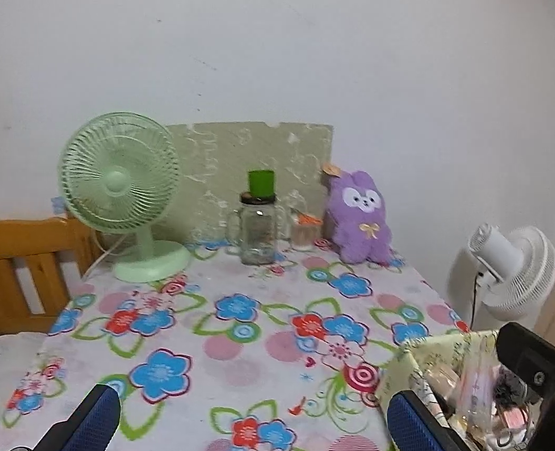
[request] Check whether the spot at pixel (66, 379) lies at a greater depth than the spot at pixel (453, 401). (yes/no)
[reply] yes
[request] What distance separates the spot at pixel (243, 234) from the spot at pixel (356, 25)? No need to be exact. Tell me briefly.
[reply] Somewhere around 567 mm.
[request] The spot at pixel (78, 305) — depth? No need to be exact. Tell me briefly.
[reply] Maybe 488 mm.
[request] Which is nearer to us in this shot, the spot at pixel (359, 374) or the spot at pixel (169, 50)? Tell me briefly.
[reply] The nearer one is the spot at pixel (359, 374).
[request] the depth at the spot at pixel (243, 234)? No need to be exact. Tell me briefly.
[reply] Approximately 636 mm.
